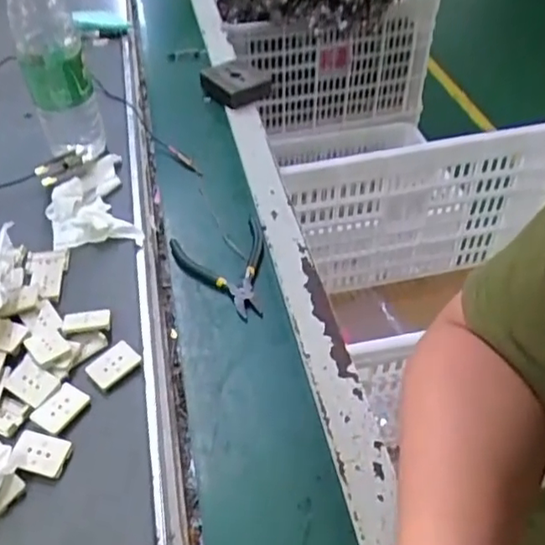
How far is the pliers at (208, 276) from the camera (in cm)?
58.5
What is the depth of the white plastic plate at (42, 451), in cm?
42.0
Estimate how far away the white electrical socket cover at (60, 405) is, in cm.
44.2
